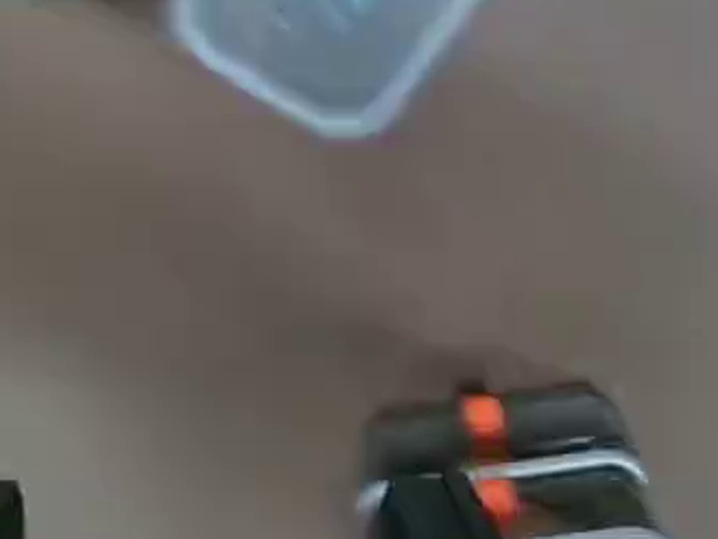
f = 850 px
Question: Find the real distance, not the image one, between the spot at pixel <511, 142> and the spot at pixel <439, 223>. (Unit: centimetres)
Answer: That's roughly 5 cm.

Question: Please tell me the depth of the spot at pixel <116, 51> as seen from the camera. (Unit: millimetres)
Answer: 377 mm from the camera.

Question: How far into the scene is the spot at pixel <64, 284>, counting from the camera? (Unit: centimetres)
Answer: Its depth is about 43 cm.

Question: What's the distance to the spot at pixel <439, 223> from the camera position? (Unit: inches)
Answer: 16 in.

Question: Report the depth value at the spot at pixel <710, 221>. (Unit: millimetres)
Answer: About 408 mm from the camera.

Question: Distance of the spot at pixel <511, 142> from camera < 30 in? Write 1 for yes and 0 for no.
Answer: 1

